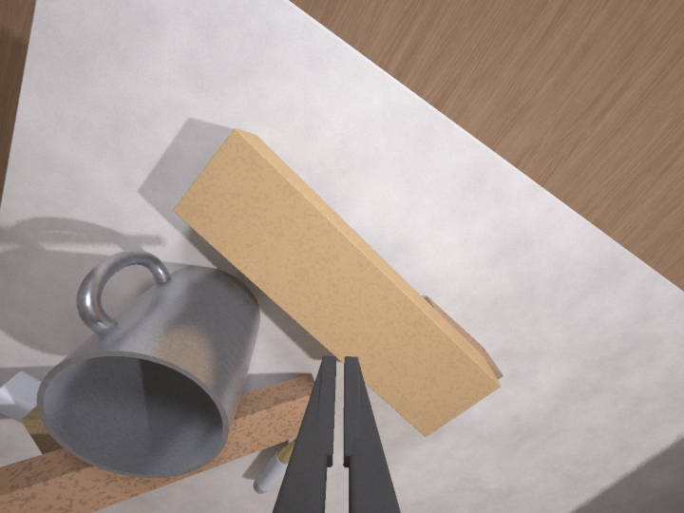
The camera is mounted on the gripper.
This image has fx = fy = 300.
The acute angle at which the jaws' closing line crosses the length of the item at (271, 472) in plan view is 59°.
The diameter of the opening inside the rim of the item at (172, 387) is 9 cm.
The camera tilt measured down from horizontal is 66°.
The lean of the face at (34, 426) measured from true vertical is 90°.
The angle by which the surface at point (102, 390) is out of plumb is 1°.
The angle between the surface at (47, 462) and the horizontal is 90°.
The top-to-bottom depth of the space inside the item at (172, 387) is 10 cm.
